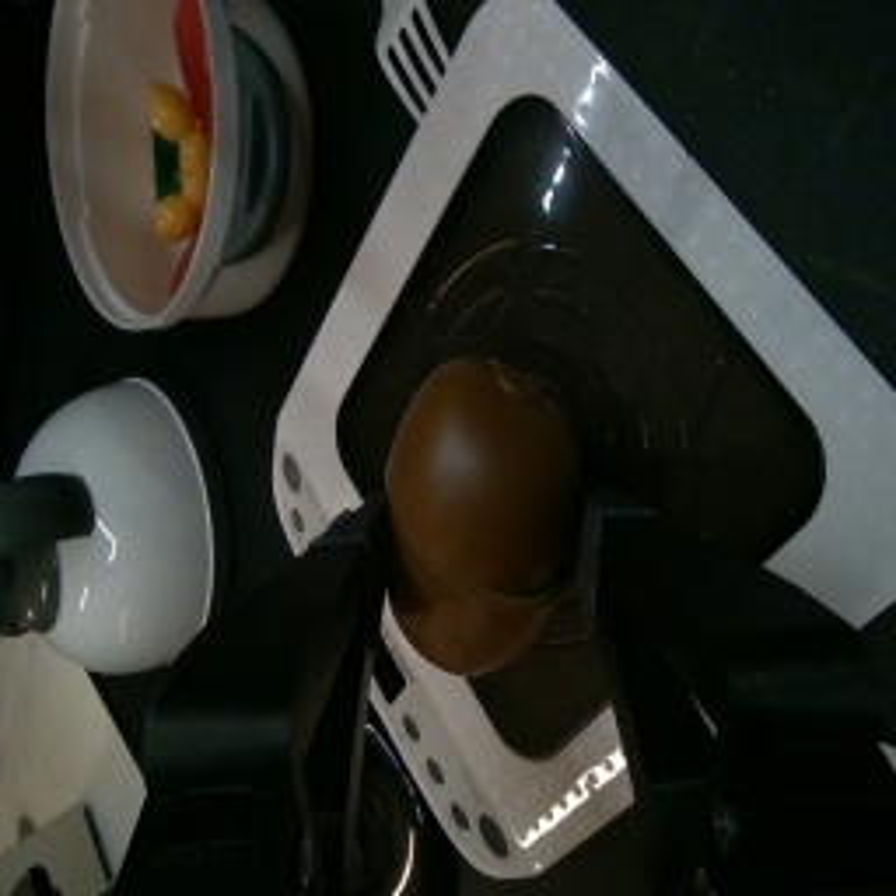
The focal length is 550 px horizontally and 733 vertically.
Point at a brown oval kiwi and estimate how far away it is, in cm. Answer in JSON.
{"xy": [481, 509], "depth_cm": 11.5}
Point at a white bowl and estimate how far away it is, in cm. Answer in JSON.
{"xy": [106, 579], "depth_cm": 24.7}
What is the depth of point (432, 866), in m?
0.22
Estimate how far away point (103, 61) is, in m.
0.23
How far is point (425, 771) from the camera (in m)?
0.21
